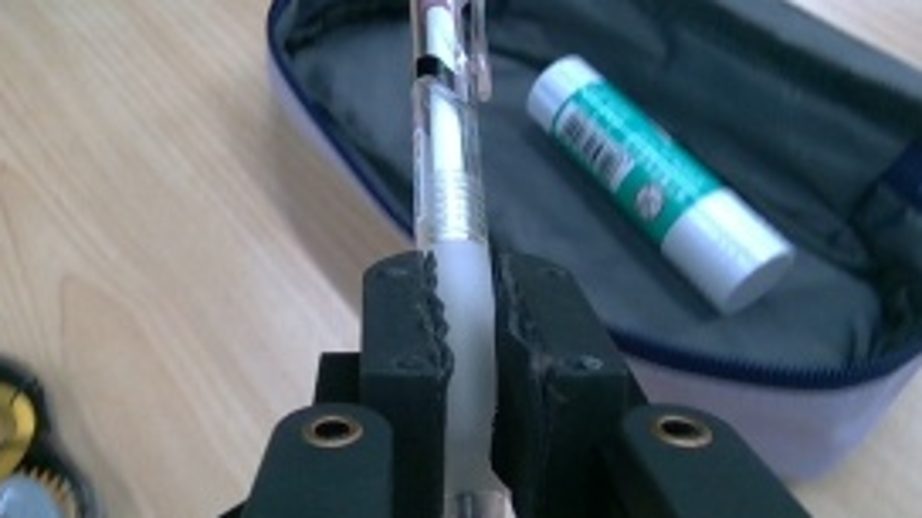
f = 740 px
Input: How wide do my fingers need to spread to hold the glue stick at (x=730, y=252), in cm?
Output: 2.3
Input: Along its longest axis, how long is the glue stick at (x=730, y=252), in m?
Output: 0.097
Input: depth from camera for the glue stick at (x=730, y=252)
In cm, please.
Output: 20.0
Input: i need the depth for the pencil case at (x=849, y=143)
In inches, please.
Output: 8.6
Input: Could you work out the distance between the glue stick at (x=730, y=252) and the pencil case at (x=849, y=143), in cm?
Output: 5.8
